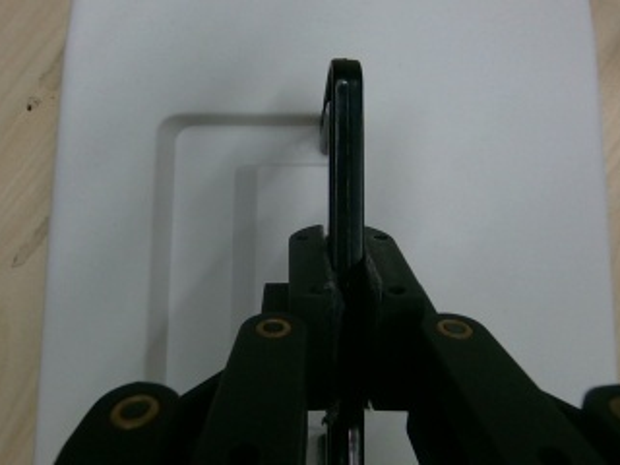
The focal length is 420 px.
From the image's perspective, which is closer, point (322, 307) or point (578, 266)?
point (322, 307)

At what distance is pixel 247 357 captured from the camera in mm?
64

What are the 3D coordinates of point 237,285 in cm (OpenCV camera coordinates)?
(-2.3, 1.7, 13.1)

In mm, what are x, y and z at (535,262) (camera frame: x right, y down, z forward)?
(71, 9, 133)

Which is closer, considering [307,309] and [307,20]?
[307,309]

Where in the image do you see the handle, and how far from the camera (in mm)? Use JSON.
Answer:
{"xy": [345, 154], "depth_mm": 89}

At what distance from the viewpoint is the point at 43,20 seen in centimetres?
16.8

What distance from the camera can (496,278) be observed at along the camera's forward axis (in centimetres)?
13.1

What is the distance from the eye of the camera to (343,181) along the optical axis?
8.9 centimetres

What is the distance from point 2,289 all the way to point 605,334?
8.46 inches

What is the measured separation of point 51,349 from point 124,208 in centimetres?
4.7

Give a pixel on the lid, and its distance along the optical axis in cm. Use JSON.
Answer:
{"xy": [471, 194], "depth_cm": 13.4}

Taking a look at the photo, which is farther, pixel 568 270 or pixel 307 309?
pixel 568 270

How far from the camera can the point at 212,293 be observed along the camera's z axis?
0.13m

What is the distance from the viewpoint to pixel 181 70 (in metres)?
0.14

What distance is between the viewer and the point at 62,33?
0.17 metres

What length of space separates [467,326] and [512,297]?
68 millimetres

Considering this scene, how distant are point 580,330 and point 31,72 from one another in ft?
0.72

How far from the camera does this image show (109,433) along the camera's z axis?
52 millimetres
